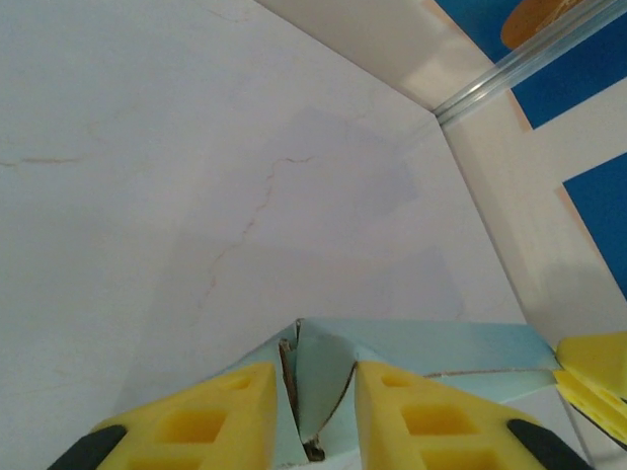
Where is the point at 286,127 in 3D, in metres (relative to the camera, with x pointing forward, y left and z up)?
(0.392, 0.027, 0.106)

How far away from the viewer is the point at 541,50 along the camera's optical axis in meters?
0.697

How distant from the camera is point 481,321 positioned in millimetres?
509

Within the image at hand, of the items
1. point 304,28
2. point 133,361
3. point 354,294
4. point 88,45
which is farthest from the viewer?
point 304,28

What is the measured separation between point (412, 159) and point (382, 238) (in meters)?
0.214

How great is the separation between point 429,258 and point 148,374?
0.364 m

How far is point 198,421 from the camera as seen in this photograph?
72 millimetres

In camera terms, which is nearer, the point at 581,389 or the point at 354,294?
the point at 581,389

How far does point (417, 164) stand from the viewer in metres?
0.595

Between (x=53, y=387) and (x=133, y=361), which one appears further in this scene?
(x=133, y=361)

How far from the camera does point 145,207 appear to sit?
0.245 m

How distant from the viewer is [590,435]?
1.996ft

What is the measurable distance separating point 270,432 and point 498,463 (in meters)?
0.046

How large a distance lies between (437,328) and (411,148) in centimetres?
47.9

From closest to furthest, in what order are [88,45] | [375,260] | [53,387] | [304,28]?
[53,387]
[88,45]
[375,260]
[304,28]

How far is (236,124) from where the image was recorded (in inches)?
13.45

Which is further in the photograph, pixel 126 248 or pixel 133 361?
pixel 126 248

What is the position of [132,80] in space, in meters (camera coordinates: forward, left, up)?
(0.282, 0.130, 0.111)

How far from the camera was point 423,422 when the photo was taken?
0.072 meters

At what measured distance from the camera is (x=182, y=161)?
0.282m

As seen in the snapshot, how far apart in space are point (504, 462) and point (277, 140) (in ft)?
1.134

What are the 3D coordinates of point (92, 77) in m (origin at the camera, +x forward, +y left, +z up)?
(0.259, 0.146, 0.104)

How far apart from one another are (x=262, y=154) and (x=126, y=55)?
0.127 meters
